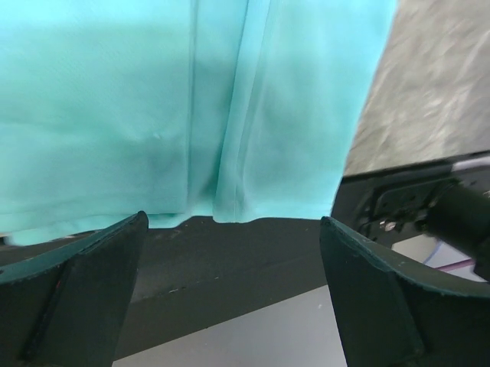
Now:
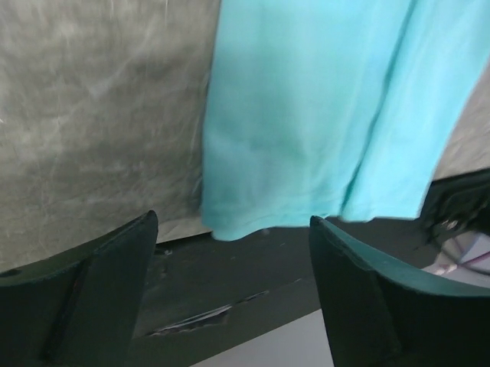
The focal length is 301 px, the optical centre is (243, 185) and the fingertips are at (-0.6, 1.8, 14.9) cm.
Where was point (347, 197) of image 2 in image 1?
[214, 195]
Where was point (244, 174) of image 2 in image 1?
[37, 164]
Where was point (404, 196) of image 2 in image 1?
[305, 194]
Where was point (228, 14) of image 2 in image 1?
out of view
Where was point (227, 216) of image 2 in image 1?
[19, 215]
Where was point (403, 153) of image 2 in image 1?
[290, 141]
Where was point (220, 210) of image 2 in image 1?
[10, 208]
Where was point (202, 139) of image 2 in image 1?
out of view
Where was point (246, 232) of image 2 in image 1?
[55, 235]
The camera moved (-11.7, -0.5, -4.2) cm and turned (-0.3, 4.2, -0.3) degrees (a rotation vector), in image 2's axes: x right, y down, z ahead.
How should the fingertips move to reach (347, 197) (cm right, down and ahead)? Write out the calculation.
In image 1: (214, 195)
Lens distortion: small
Corrected for the turn = (214, 195) rotated by (0.3, -4.2, 0.3) degrees = (191, 193)
Parallax in x = 191 - 347 = -156 px
Pixels from centre = 191 - 243 = -52 px
Depth = (focal length * move right - pixels from centre * move ahead) / parallax = (301 * (-11.7) - (-52) * (-4.2)) / (-156) = (-3521.7 - 218.4) / (-156) = -3740.1 / (-156) = 24.0 cm
Right of the camera = (x - centre x) * depth / focal length = (347 - 243) * 24.0 / 301 = 8.3 cm
Down from the camera = (y - centre y) * depth / focal length = (197 - 185) * 24.0 / 301 = 1.0 cm
From the fingertips = (right, down, depth) - fingertips = (8.3, 1.0, 24.0) - (-0.6, 1.8, 14.9) = (8.9, -0.8, 9.1) cm
Between the fingers? no
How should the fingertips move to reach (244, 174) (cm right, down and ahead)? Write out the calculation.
In image 1: (37, 164)
Lens distortion: small
Corrected for the turn = (37, 164) rotated by (0.3, -4.2, 0.3) degrees = (3, 160)
Parallax in x = 3 - 244 = -241 px
Pixels from centre = 3 - 243 = -240 px
Depth = (focal length * move right - pixels from centre * move ahead) / parallax = (301 * (-11.7) - (-240) * (-4.2)) / (-241) = (-3521.7 - 1008) / (-241) = -4529.7 / (-241) = 18.8 cm
Right of the camera = (x - centre x) * depth / focal length = (244 - 243) * 18.8 / 301 = 0.1 cm
Down from the camera = (y - centre y) * depth / focal length = (174 - 185) * 18.8 / 301 = -0.7 cm
From the fingertips = (right, down, depth) - fingertips = (0.1, -0.7, 18.8) - (-0.6, 1.8, 14.9) = (0.7, -2.5, 3.9) cm
Between the fingers? no
